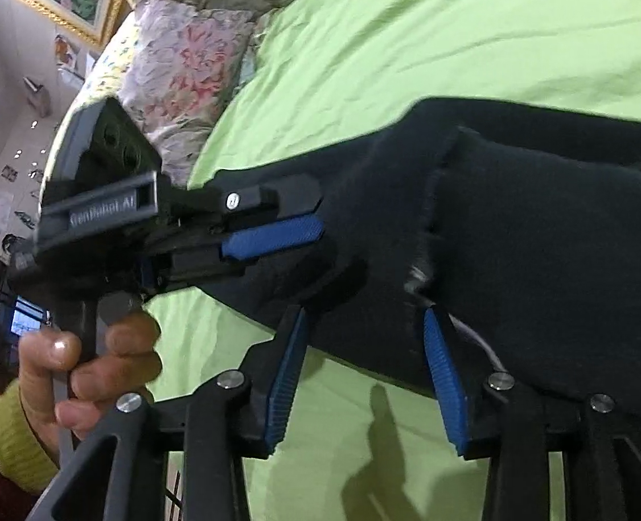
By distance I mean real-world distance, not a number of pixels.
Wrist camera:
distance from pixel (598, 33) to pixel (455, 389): 22.7 cm.
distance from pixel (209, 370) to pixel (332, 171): 22.2 cm.
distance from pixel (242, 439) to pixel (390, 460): 13.5 cm.
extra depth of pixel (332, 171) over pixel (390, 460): 8.0 cm.
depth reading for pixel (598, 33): 13.2 cm.
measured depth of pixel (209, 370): 32.2 cm.
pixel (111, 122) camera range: 16.3 cm.
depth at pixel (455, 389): 7.6 cm.
